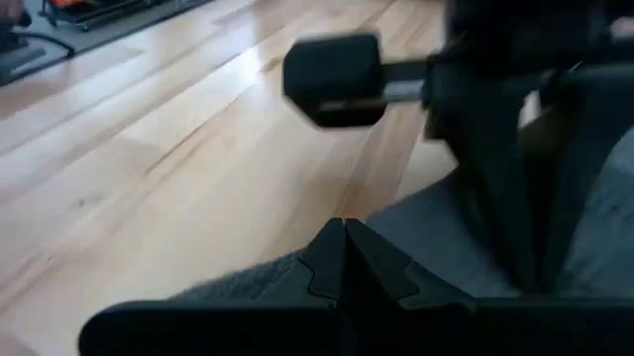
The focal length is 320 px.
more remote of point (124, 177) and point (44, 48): point (44, 48)
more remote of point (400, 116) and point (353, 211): point (400, 116)
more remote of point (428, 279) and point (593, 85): point (593, 85)
